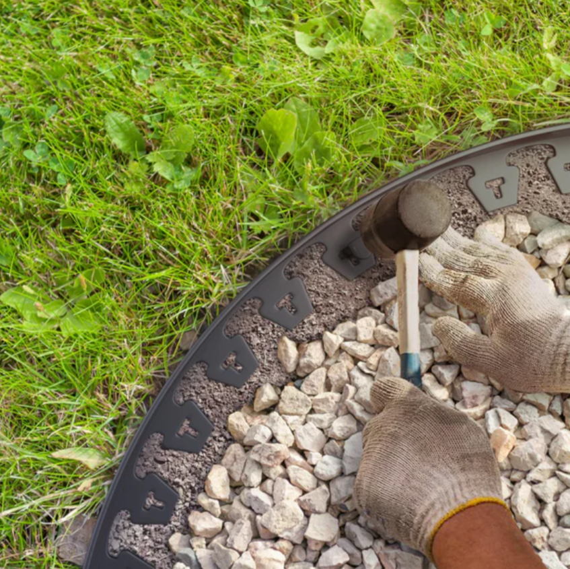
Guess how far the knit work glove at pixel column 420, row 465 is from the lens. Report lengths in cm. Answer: 86.6 centimetres
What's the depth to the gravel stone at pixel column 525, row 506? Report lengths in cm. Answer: 86.8 centimetres
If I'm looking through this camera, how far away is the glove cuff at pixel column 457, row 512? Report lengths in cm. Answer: 84.2 centimetres
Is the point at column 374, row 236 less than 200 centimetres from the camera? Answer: yes
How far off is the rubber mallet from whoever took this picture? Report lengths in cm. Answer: 88.1 centimetres
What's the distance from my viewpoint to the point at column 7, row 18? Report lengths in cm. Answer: 104.5 centimetres
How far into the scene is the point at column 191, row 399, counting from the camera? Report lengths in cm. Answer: 93.6 centimetres
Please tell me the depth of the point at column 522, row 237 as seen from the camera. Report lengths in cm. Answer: 94.8 centimetres
